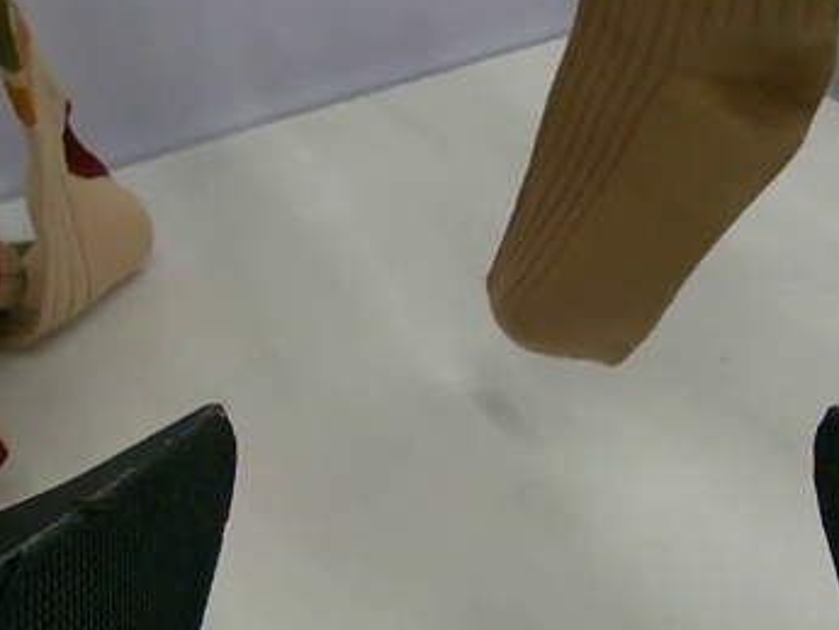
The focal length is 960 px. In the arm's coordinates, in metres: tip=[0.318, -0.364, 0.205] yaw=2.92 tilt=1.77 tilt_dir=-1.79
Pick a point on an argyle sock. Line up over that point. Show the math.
Argyle sock: at (88, 220)
Spot straight below the gripper: below the image
Offset right in the image ~ -0.193 m
Offset up in the image ~ 0.254 m
Image right, in the arm's axes = (cos(yaw), sin(yaw)) = (cos(2.92), sin(2.92)) = (-0.976, 0.220)
Image up, in the arm's axes = (-sin(yaw), cos(yaw)) = (-0.220, -0.976)
Move = offset right * image right + offset up * image up = -0.193 * (-0.976, 0.220) + 0.254 * (-0.220, -0.976) = (0.132, -0.290) m
Target = tip + move = (0.318, -0.364) + (0.132, -0.290) = (0.450, -0.654) m
Length of the move = sqrt(0.132**2 + (-0.290)**2) = 0.319 m
Lined up to begin with (within 0.02 m)? 0.319 >= 0.02, so no
